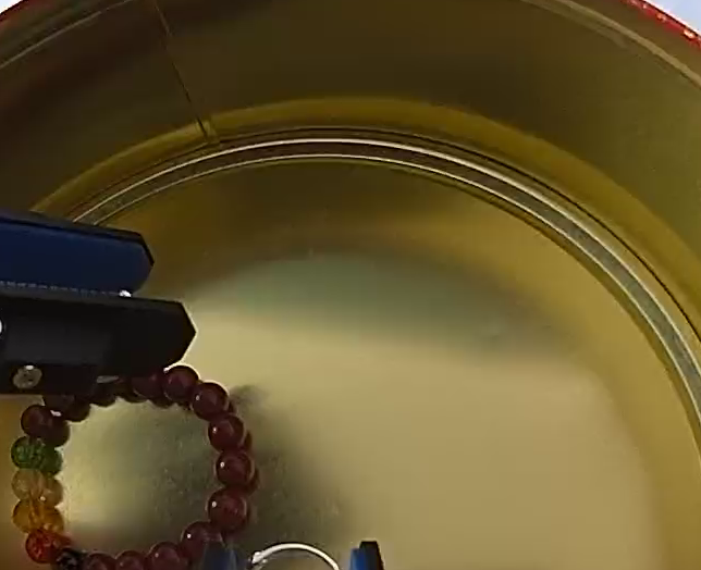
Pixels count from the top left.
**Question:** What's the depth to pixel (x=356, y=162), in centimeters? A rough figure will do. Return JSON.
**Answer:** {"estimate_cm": 21}

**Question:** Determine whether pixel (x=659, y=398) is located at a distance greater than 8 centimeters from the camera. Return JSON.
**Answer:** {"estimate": true}

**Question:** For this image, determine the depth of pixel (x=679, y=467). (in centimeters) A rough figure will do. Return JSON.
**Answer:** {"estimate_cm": 15}

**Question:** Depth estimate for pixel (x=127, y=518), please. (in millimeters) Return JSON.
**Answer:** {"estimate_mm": 164}

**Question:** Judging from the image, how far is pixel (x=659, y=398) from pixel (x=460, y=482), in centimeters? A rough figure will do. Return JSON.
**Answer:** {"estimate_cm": 6}

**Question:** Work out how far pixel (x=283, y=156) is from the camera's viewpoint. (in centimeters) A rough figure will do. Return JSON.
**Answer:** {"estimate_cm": 21}

